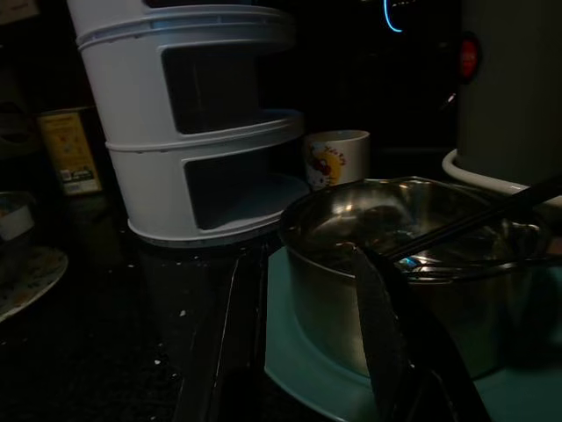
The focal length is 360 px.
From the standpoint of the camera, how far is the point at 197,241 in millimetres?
367

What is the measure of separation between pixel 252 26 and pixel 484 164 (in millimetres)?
259

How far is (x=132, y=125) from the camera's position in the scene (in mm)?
343

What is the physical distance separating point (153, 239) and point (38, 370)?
0.17 m

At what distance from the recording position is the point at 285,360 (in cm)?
19.8

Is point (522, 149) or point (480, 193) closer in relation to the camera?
point (480, 193)

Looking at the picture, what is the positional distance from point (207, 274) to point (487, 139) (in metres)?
0.29

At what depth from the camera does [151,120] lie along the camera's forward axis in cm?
33.1

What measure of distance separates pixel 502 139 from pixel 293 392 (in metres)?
0.29

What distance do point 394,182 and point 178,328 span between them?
0.648 ft

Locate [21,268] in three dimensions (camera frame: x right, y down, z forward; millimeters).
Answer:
(-246, 62, 335)

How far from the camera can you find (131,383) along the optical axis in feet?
0.70

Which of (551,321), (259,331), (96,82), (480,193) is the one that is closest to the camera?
(259,331)

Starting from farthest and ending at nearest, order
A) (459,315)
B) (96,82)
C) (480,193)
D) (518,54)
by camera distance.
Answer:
(96,82)
(518,54)
(480,193)
(459,315)

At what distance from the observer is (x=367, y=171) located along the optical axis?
45.6 cm

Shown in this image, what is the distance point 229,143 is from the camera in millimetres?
343

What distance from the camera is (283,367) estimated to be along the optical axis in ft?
0.63

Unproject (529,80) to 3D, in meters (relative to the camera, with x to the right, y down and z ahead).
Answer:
(0.212, -0.104, 0.301)

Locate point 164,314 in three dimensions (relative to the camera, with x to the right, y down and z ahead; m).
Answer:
(-0.091, 0.087, 0.277)

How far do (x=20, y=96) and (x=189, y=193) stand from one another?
16.37 inches

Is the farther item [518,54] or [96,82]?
[96,82]

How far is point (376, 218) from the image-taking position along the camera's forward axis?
0.27m

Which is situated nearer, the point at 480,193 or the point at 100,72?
the point at 480,193
